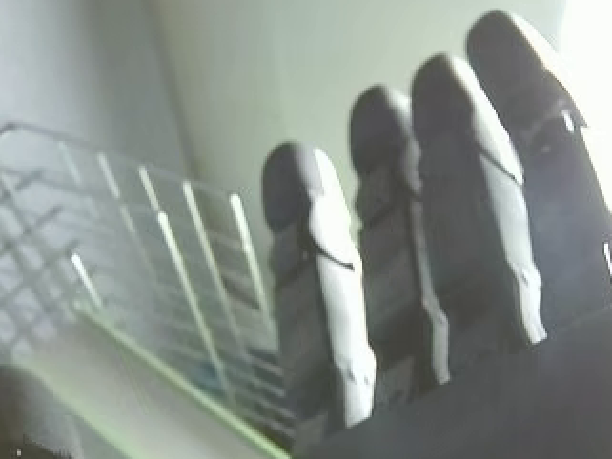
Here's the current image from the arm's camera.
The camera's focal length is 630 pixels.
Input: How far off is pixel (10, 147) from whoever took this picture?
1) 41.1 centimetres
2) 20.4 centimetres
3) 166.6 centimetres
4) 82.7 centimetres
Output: 1
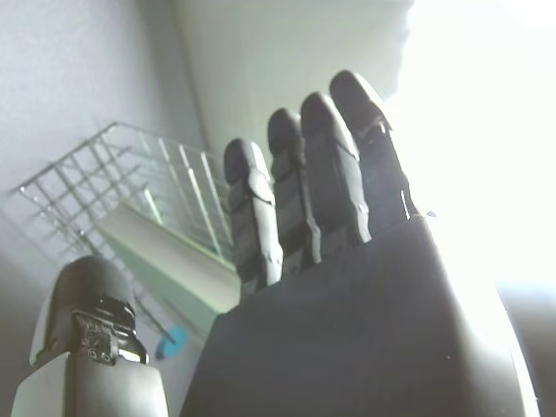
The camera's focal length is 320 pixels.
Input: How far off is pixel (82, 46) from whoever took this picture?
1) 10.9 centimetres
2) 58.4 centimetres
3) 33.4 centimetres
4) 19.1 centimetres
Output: 3
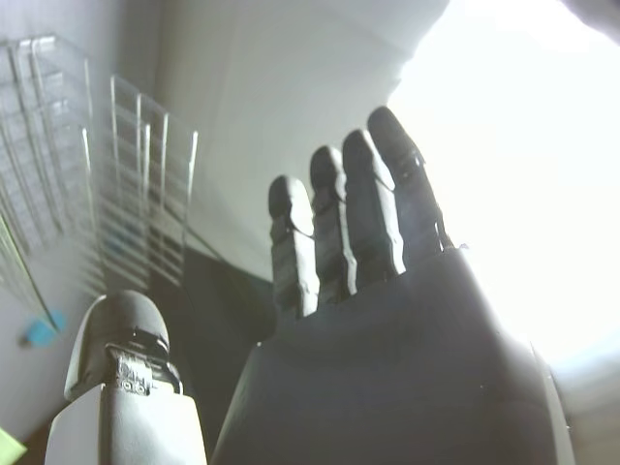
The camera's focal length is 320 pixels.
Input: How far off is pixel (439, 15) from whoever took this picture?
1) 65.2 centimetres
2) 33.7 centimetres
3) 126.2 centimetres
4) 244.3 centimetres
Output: 2
